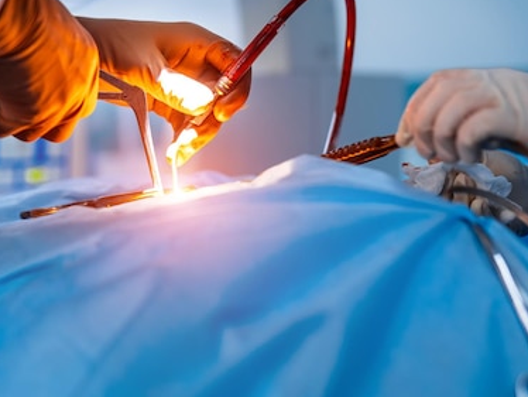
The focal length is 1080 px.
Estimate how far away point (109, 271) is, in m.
0.71
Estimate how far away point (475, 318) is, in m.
0.69
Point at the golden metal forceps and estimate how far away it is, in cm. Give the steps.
Position in the image: (150, 153)
Edges: (93, 206), (144, 93)
Apparent span = sqrt((144 - 93)^2 + (206 - 93)^2) = 124 px
Actual span ≈ 11.0 cm
Depth = focal length * actual span / apparent span = 1080 * 11.0 / 124 = 95.8 cm
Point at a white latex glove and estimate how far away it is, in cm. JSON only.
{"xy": [520, 192], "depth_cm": 97.3}
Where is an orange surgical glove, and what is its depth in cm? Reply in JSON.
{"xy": [31, 67], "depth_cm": 81.0}
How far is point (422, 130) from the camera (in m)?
0.77
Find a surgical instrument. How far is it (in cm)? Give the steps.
Position in the image: (270, 36)
Edges: (172, 144), (355, 9)
Apparent span = sqrt((355 - 172)^2 + (144 - 9)^2) = 227 px
Actual span ≈ 19.8 cm
Depth = focal length * actual span / apparent span = 1080 * 19.8 / 227 = 94.2 cm
